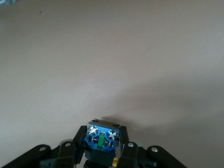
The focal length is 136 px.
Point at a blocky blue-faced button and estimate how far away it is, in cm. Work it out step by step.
Pixel: (102, 137)
Edges: (86, 132), (117, 139)
Size in the image = √((117 − 86)² + (139 − 132)²) = 32 px
Physical size ≈ 3.3 cm
Depth = focal length × physical size / size in the image = 136 × 3.3 / 32 = 14.0 cm
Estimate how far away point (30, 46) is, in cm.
20.6
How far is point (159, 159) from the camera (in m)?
0.10
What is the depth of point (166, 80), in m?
0.17
